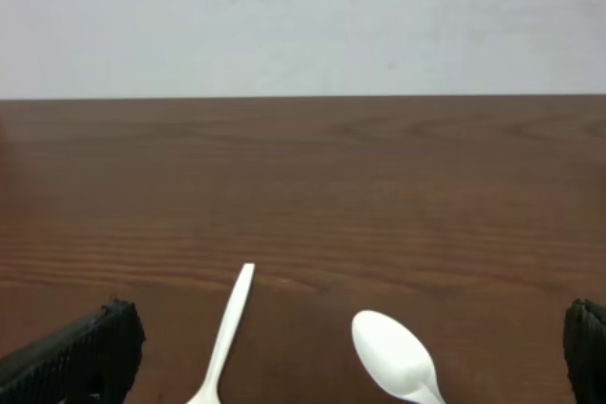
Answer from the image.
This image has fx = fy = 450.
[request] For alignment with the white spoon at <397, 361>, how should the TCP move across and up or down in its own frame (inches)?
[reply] Shift 1.2 in right and 5.9 in down.
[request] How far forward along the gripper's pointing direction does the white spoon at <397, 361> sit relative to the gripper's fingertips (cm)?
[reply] Approx. 11.9 cm.
